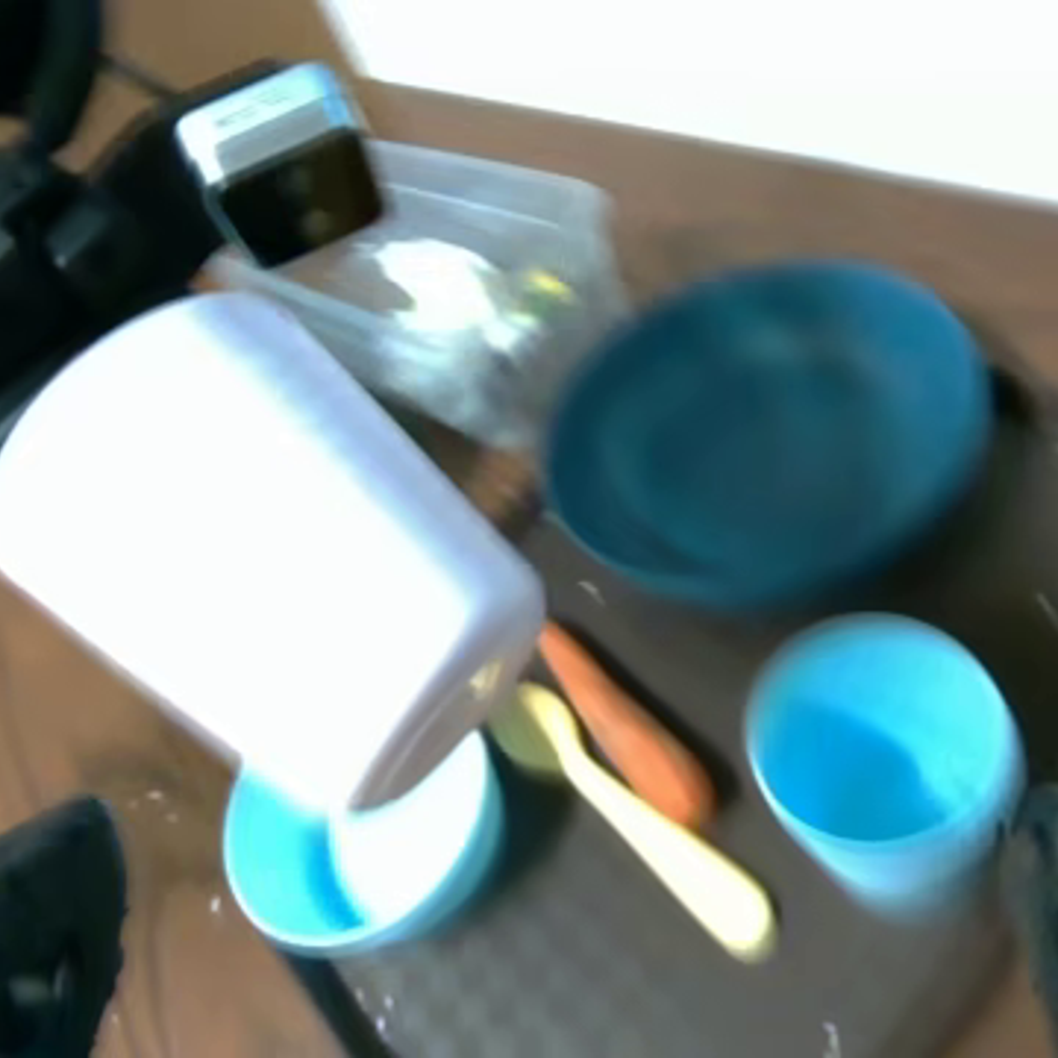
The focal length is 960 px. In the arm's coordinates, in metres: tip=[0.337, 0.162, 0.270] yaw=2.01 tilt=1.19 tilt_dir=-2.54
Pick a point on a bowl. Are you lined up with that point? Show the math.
Bowl: pixel (771, 421)
Spot straight below the gripper: below the image
Offset right in the image ≈ 0.018 m
Offset up in the image ≈ 0.324 m
Image right, in the arm's axes = (cos(yaw), sin(yaw)) = (cos(2.01), sin(2.01)) = (-0.425, 0.905)
Image up, in the arm's axes = (-sin(yaw), cos(yaw)) = (-0.905, -0.425)
Move = offset right * image right + offset up * image up = 0.018 * (-0.425, 0.905) + 0.324 * (-0.905, -0.425) = (-0.301, -0.121) m
New position = tip + move = (0.337, 0.162) + (-0.301, -0.121) = (0.036, 0.041) m
Distance to move = sqrt((-0.301)^2 + (-0.121)^2) = 0.324 m
Lined up (within 0.02 m)? 0.324 >= 0.02, so no
